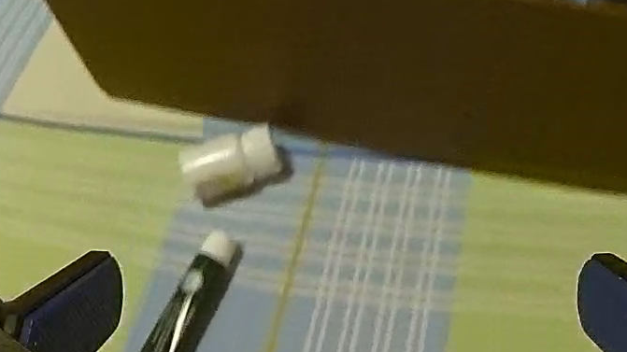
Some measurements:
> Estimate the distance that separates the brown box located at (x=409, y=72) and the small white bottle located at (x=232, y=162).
0.104 m
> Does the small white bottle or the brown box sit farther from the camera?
the small white bottle
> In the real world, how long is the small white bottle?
0.052 m
